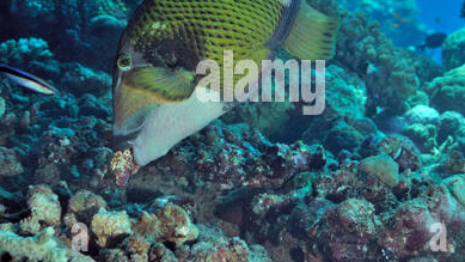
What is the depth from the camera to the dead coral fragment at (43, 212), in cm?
166.7
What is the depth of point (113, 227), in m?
1.56
